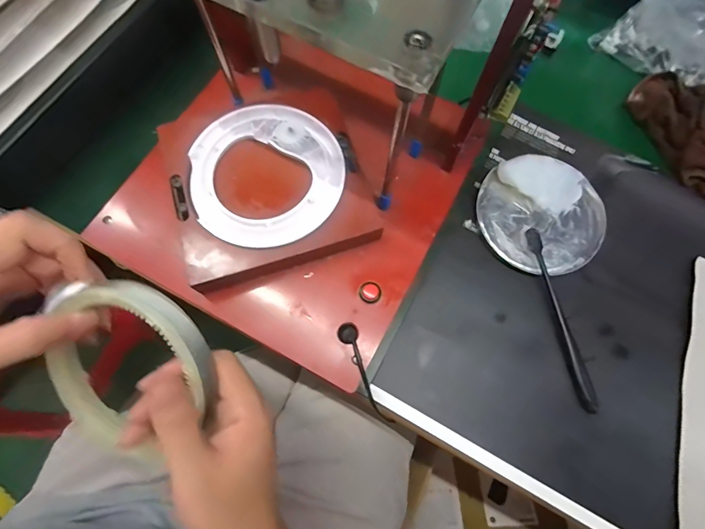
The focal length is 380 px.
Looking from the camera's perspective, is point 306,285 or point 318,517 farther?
point 318,517

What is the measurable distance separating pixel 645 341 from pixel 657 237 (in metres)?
0.108

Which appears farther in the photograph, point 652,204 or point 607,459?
point 652,204

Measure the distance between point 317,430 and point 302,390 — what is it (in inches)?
2.25

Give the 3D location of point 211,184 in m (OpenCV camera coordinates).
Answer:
(-0.120, -0.068, 0.327)

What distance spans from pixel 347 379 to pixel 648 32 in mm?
553

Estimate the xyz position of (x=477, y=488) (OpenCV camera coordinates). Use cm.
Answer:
(27.5, 49.3, 86.2)

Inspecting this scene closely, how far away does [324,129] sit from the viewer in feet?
1.133

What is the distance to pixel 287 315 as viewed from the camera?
12.94 inches

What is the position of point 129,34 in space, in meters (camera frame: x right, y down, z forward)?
(-0.224, -0.232, 0.383)

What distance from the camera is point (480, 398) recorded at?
1.161ft

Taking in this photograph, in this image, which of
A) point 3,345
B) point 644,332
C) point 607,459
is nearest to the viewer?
point 3,345

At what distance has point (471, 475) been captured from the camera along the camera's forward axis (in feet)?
2.887

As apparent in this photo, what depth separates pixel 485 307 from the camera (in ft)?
1.230

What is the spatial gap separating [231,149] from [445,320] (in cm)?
25.3

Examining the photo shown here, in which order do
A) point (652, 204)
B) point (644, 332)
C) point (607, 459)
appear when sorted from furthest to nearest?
point (652, 204) → point (644, 332) → point (607, 459)

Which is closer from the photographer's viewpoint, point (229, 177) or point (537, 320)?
point (229, 177)

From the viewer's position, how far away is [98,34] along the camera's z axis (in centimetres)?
38.2

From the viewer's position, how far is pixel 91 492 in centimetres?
41.6

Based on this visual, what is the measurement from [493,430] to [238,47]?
0.480 m

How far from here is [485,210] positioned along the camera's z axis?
40.4 centimetres

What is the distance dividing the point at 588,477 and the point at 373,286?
0.239 meters

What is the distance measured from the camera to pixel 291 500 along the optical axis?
0.422 m
